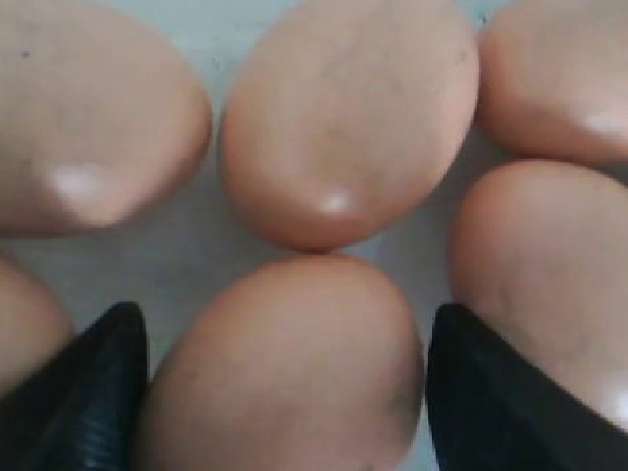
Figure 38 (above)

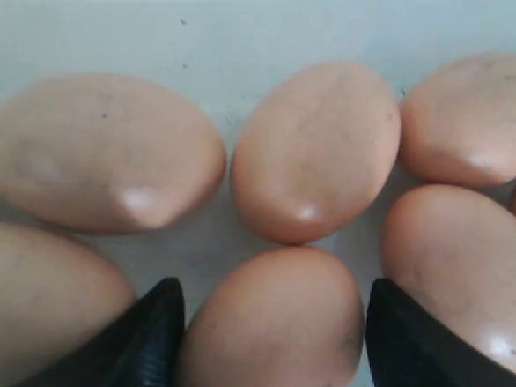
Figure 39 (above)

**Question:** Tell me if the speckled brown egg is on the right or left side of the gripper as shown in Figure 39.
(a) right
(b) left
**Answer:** a

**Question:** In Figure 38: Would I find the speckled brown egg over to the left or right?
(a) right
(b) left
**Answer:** a

